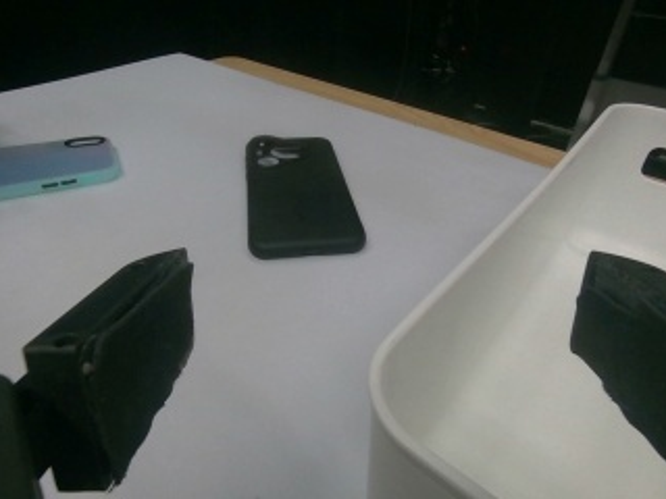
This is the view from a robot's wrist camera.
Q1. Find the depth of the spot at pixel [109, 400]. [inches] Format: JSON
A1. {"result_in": 2.6}

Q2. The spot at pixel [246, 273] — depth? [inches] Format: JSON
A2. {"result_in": 11.0}

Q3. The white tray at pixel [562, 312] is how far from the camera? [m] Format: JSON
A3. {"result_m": 0.256}

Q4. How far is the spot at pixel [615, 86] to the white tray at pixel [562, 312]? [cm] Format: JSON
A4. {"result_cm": 152.2}

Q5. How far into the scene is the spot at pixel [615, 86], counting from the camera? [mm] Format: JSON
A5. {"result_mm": 1437}

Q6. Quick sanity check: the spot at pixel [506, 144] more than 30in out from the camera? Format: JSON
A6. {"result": false}

